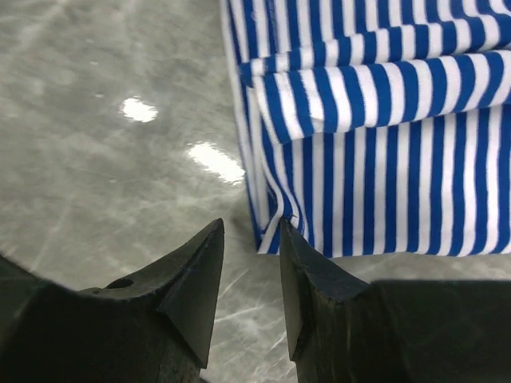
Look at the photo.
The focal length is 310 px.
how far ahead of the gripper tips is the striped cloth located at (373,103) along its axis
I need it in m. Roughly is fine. 0.02 metres
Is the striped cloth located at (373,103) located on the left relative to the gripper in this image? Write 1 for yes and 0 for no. 0
